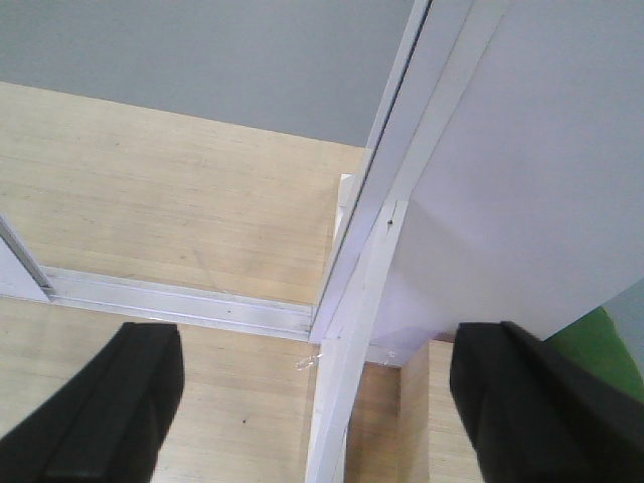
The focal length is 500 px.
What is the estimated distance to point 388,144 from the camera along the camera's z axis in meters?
0.54

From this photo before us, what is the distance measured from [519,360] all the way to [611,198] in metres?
0.58

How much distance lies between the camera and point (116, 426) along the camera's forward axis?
0.09 metres

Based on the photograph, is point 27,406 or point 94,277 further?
point 94,277

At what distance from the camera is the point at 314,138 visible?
59.92 inches

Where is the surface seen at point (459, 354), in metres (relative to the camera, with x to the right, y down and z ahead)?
(0.035, 0.033, 0.129)

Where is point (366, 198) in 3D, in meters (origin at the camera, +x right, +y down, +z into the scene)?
(0.056, -0.035, 0.630)

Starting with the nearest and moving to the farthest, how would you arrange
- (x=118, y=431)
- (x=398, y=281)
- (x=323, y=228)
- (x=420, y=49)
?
(x=118, y=431), (x=420, y=49), (x=398, y=281), (x=323, y=228)

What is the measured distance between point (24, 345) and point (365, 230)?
767 millimetres

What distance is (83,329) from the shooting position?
3.418 ft

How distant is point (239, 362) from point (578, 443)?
102.9cm

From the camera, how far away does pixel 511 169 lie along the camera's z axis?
57.5 cm

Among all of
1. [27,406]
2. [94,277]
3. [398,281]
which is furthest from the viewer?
[94,277]

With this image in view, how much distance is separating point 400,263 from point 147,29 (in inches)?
39.03

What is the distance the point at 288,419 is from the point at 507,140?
2.399 feet

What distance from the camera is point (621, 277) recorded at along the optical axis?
0.74m

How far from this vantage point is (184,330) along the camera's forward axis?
1.06 m

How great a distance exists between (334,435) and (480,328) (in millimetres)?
726

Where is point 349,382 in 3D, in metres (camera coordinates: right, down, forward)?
(0.040, 0.234, 0.743)

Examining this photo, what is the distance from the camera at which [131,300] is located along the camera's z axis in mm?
1076

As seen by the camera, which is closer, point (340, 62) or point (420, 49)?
point (420, 49)

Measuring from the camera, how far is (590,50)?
1.443ft

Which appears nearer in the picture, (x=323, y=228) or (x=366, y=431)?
(x=366, y=431)
